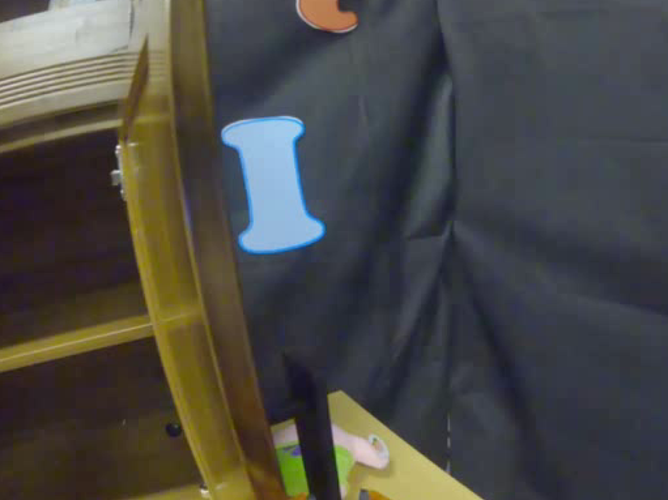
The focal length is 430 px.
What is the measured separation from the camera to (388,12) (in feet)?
2.950

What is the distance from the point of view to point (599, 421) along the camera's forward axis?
658 millimetres

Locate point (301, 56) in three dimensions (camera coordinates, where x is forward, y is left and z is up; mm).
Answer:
(829, 68, 486)

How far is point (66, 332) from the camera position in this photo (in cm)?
39.1

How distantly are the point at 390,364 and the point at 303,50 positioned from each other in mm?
858

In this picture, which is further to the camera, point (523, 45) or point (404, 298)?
point (404, 298)

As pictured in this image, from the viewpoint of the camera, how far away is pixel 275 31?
0.796 metres

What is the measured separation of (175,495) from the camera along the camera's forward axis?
1.288 feet

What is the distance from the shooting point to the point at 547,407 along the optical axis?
78.1cm

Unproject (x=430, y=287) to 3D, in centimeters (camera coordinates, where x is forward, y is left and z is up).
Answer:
(99.7, -23.5, -10.0)

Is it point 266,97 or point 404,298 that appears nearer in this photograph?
point 266,97

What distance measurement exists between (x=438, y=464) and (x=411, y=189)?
909 mm

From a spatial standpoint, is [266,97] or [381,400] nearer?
[266,97]

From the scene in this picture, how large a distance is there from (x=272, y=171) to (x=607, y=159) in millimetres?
632

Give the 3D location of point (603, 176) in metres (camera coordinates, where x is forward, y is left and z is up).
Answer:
(0.645, -0.484, 0.176)

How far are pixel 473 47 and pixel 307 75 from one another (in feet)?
1.296

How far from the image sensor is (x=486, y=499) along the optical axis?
0.943 metres

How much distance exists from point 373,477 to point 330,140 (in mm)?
732

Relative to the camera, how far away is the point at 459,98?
3.014ft

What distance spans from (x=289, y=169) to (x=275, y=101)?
17.1 cm

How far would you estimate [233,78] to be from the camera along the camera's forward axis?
769 millimetres
